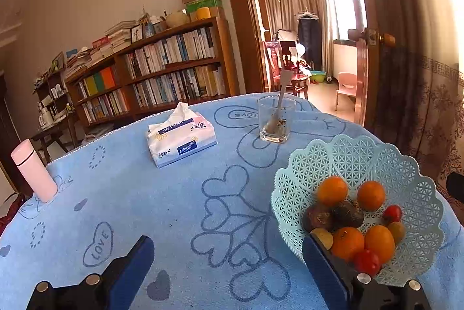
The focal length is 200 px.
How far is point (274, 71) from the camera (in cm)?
253.1
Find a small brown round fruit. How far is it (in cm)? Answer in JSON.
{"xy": [325, 234], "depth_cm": 18.1}
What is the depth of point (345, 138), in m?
0.250
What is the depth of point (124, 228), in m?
0.268
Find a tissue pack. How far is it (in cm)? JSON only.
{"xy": [187, 132], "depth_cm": 36.3}
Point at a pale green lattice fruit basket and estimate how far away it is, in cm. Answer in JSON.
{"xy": [358, 160], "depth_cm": 24.8}
